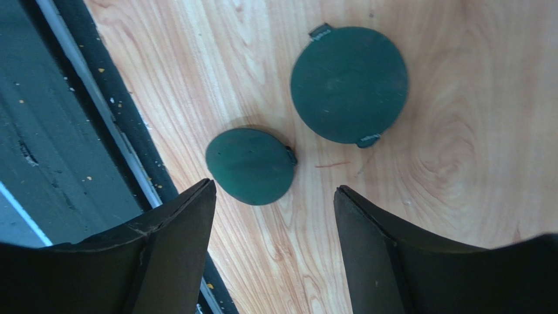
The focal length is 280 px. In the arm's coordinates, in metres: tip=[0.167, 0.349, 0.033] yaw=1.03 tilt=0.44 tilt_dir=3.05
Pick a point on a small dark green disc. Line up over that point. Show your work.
Small dark green disc: pixel (250, 165)
Going straight down, the gripper lands at: (278, 176)
Offset right in the picture ≈ -0.015 m
Offset up in the picture ≈ 0.006 m
Picture right, in the arm's axes = (cos(yaw), sin(yaw)) = (cos(1.03), sin(1.03)) = (0.515, 0.857)
Picture up, in the arm's axes = (-sin(yaw), cos(yaw)) = (-0.857, 0.515)
Move = offset right × picture right + offset up × picture up = -0.015 × (0.515, 0.857) + 0.006 × (-0.857, 0.515) = (-0.013, -0.010) m
Target = tip + move = (0.167, 0.349) + (-0.013, -0.010) = (0.154, 0.339) m
Distance to move = √((-0.013)² + (-0.010)²) = 0.016 m
Lined up to begin with (within 0.02 m)? 0.016 < 0.02, so yes
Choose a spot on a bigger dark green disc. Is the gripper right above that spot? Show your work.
Bigger dark green disc: pixel (349, 84)
Going straight down, the gripper lands at: (278, 176)
Offset right in the picture ≈ 0.034 m
Offset up in the picture ≈ 0.053 m
Picture right, in the arm's axes = (cos(yaw), sin(yaw)) = (cos(1.03), sin(1.03)) = (0.515, 0.857)
Picture up, in the arm's axes = (-sin(yaw), cos(yaw)) = (-0.857, 0.515)
Move = offset right × picture right + offset up × picture up = 0.034 × (0.515, 0.857) + 0.053 × (-0.857, 0.515) = (-0.028, 0.056) m
Target = tip + move = (0.167, 0.349) + (-0.028, 0.056) = (0.139, 0.405) m
Distance to move = √((-0.028)² + 0.056²) = 0.063 m
Lined up (within 0.02 m)? 0.063 ≥ 0.02, so no
